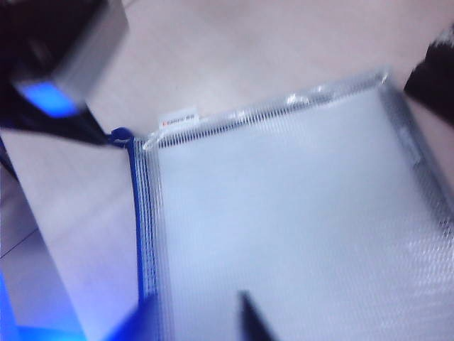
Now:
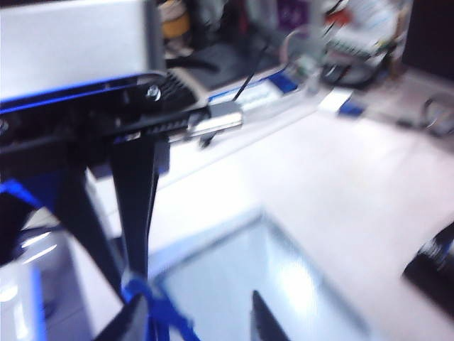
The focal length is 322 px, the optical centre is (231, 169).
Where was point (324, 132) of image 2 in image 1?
out of view
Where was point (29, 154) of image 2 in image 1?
moved
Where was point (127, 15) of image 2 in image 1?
out of view
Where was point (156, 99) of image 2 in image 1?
moved
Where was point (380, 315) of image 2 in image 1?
[375, 140]
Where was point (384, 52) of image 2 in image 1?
out of view
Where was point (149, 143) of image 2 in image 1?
moved
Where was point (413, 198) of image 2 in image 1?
out of view
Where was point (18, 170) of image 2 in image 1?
moved
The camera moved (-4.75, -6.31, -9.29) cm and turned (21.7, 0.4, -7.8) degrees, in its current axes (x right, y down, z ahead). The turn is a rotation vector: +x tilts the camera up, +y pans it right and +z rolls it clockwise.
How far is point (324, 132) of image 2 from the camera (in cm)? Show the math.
In image 1: out of view, so can't triangulate
Estimated depth ≈ 57.5 cm
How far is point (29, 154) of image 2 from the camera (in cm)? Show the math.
In image 1: it moved, so can't triangulate
Estimated depth ≈ 14.2 cm
